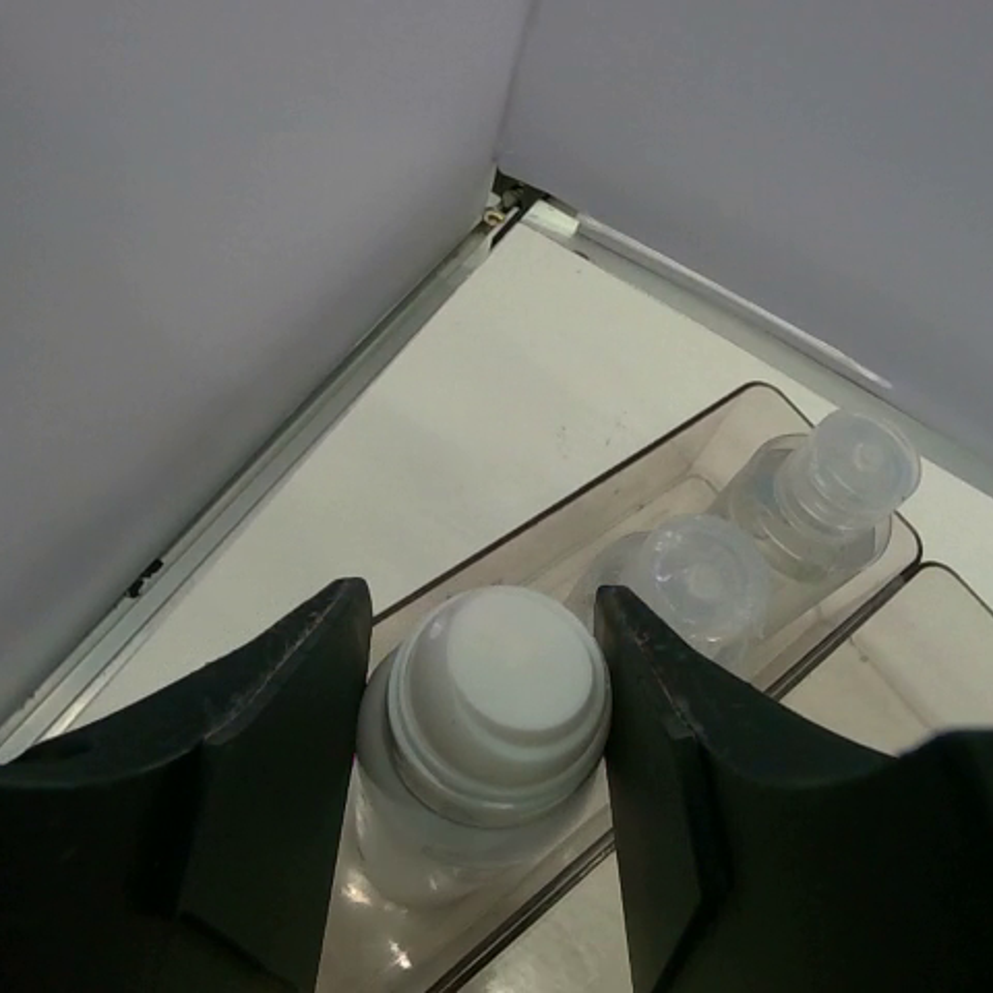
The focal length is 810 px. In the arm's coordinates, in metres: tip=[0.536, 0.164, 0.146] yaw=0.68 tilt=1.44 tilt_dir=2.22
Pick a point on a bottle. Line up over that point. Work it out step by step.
Bottle: at (483, 729)
Going straight down, the gripper lands at: (410, 768)
Gap right in the image ≈ -0.005 m, ignoring height (the point only appears right of the landing spot because of the viewpoint)
Gap up in the image ≈ -0.033 m, ignoring height (the point only appears above the landing spot because of the viewpoint)
Image right, in the arm's axes = (cos(yaw), sin(yaw)) = (cos(0.68), sin(0.68)) = (0.778, 0.629)
Image up, in the arm's axes = (-sin(yaw), cos(yaw)) = (-0.629, 0.778)
Move = gap right · image right + gap up · image up = -0.005 · (0.778, 0.629) + (-0.033) · (-0.629, 0.778) = (0.017, -0.029) m
Target = tip + move = (0.536, 0.164) + (0.017, -0.029) = (0.553, 0.135) m
Distance to move = √(0.017² + (-0.029)²) = 0.034 m
Lined up already (within 0.02 m)? 0.034 ≥ 0.02, so no
